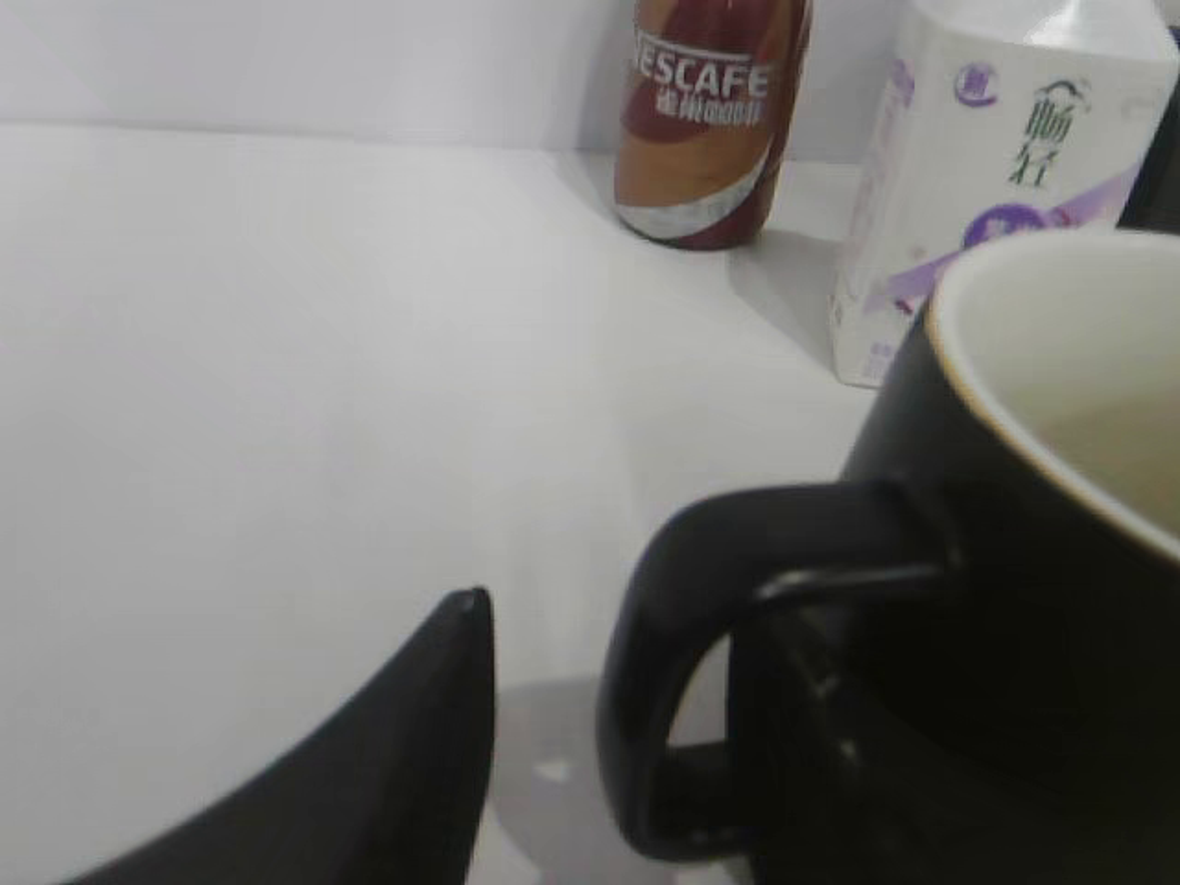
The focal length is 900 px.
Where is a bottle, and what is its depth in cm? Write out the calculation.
Pixel: (714, 63)
Edges: (626, 108), (787, 129)
Apparent span = sqrt((787 - 626)**2 + (129 - 108)**2) = 162 px
True span ~ 5.2 cm
Depth = focal length * true span / apparent span = 900 * 5.2 / 162 = 28.9 cm
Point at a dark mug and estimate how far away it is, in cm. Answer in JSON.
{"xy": [948, 618], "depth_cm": 9.2}
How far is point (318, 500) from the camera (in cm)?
19.2
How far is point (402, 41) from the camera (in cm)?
34.0
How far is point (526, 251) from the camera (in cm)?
29.7
